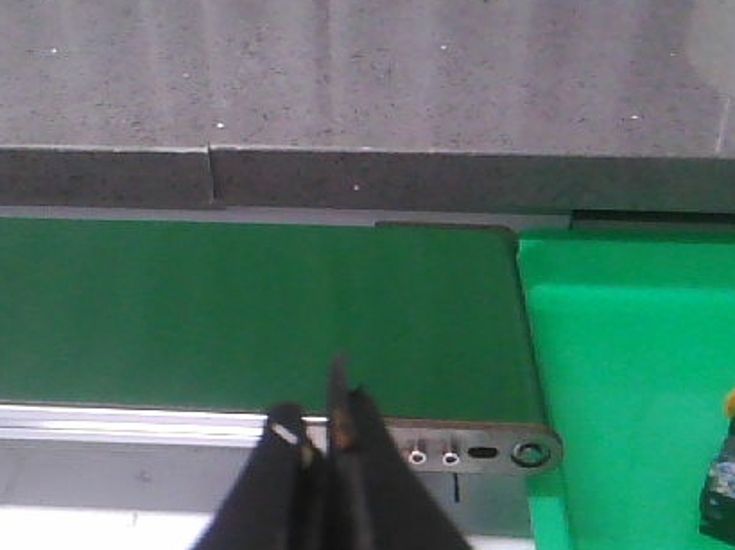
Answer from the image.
In this image, the depth of the spot at <454, 364> is roughly forty-one centimetres.
Of the pair the spot at <413, 212> and the spot at <2, 411>, the one farther out is the spot at <413, 212>.
Of the spot at <110, 484> and the spot at <605, 85>, the one in front from the camera's view is the spot at <110, 484>.
The camera sees the spot at <717, 489> at a depth of forty-one centimetres.
From the lens, the spot at <481, 103> is about fifty-eight centimetres away.
